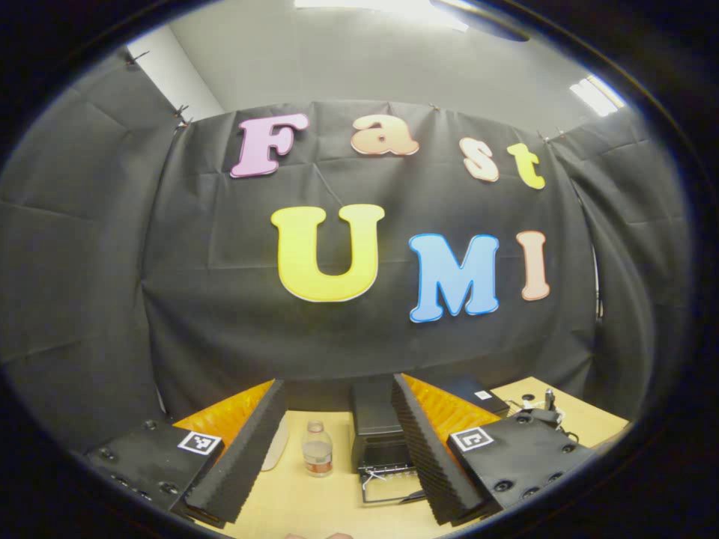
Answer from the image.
Prompt: Which one is deeper in the image, the spot at pixel 447,320 or the small bottle at 317,449?
1) the spot at pixel 447,320
2) the small bottle at 317,449
Response: 1

Prompt: In this picture, how far from the camera is the spot at pixel 302,284?
1) 16.1 inches
2) 28.2 inches
3) 9.2 inches
4) 49.2 inches
Response: 2

Prompt: The spot at pixel 290,341 and the small bottle at 317,449: distance?
1) 16.4 inches
2) 32.7 inches
3) 8.3 inches
Response: 1

